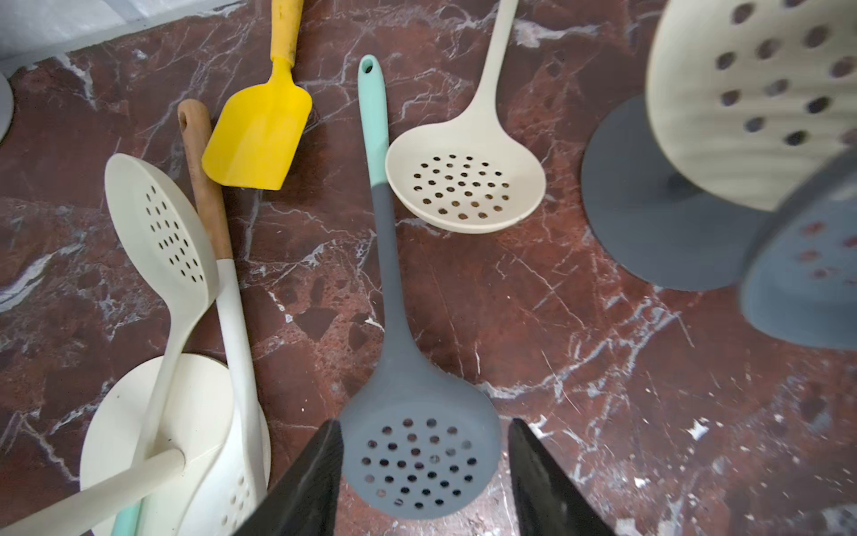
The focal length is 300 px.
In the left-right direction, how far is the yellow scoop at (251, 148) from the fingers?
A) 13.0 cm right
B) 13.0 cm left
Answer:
B)
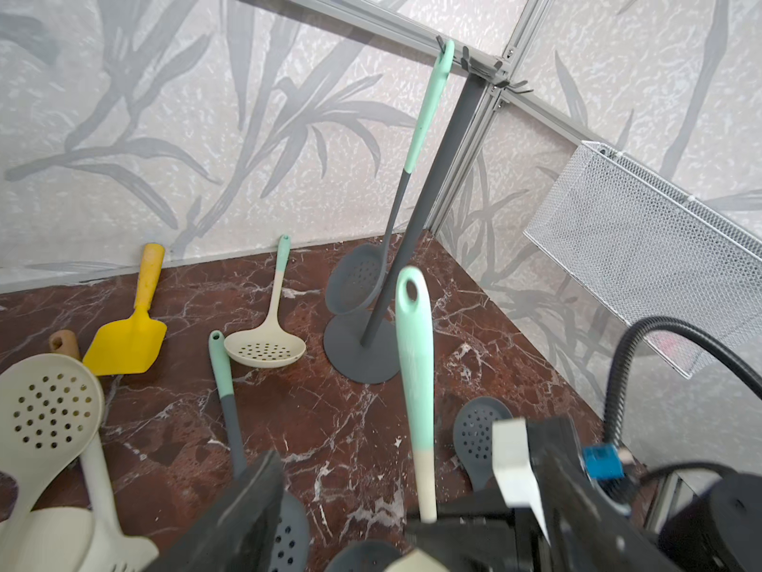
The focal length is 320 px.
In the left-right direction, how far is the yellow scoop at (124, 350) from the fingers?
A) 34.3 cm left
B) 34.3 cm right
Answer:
A)
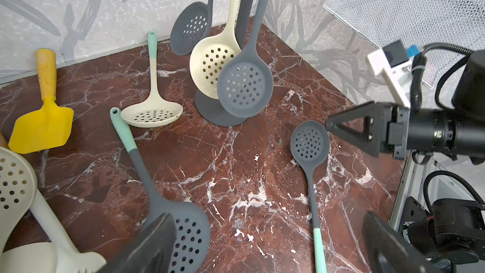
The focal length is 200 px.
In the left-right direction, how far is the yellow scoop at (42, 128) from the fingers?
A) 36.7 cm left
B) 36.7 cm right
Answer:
A)
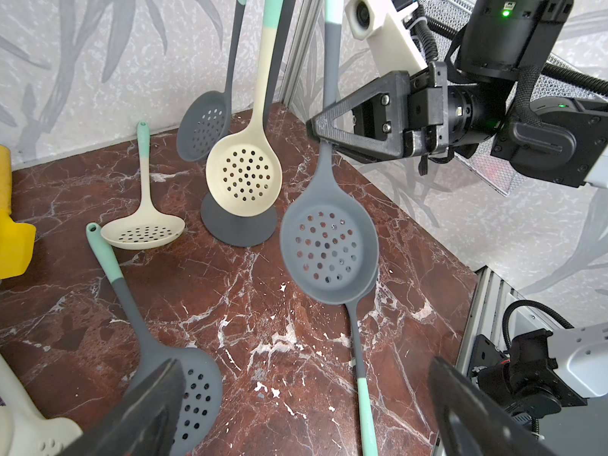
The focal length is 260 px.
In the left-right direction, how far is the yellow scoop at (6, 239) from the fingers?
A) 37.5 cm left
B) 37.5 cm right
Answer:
A)
